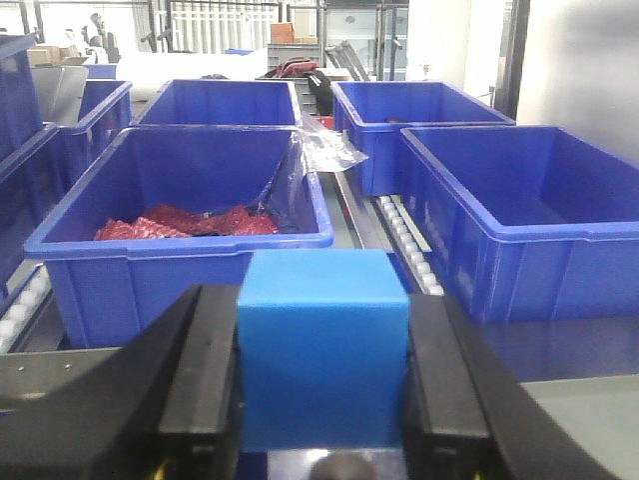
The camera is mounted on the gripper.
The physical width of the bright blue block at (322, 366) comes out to 3 centimetres.
